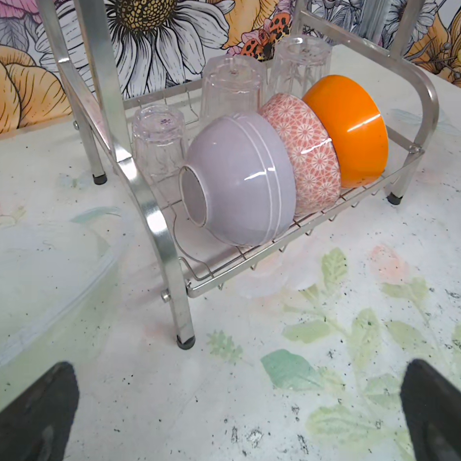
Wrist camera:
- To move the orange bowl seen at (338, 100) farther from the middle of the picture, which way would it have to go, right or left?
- right
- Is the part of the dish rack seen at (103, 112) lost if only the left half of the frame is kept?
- no
